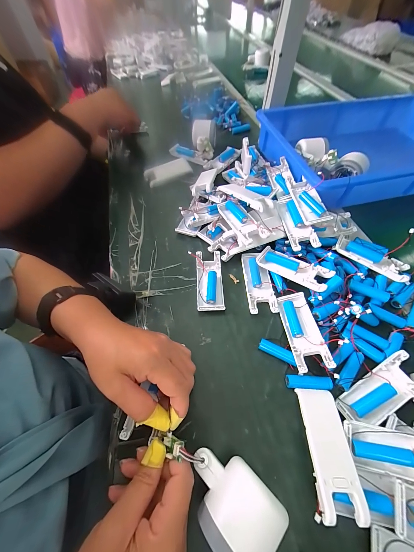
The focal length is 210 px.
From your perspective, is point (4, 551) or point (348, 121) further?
point (348, 121)

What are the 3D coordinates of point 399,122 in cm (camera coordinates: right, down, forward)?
(48.1, -38.3, 53.2)

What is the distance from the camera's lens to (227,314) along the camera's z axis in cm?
31.1

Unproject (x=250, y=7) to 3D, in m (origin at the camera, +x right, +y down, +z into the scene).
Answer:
(0.350, -2.135, 1.697)

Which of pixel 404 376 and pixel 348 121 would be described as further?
pixel 348 121

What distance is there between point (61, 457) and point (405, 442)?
1.094 ft

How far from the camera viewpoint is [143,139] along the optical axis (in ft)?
1.98

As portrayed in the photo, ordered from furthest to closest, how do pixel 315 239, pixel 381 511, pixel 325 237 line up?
pixel 325 237 > pixel 315 239 > pixel 381 511

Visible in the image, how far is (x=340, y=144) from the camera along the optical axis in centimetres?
55.9

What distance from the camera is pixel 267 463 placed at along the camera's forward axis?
0.726 ft

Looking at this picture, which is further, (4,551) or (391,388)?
(391,388)

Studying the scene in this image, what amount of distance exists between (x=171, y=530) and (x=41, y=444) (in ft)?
0.44

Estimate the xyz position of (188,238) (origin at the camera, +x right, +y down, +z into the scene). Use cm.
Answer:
(-3.4, -6.9, 38.7)

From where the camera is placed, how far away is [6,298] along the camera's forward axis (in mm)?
248

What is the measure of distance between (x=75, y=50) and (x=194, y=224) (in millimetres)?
1716

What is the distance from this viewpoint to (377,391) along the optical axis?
240 mm

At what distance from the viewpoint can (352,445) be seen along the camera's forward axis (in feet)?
0.70

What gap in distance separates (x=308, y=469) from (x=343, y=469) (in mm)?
35

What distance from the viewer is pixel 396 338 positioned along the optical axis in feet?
0.90

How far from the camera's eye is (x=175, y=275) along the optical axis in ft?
1.13

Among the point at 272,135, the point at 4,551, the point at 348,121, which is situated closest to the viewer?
the point at 4,551

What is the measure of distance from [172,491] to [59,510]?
110 mm
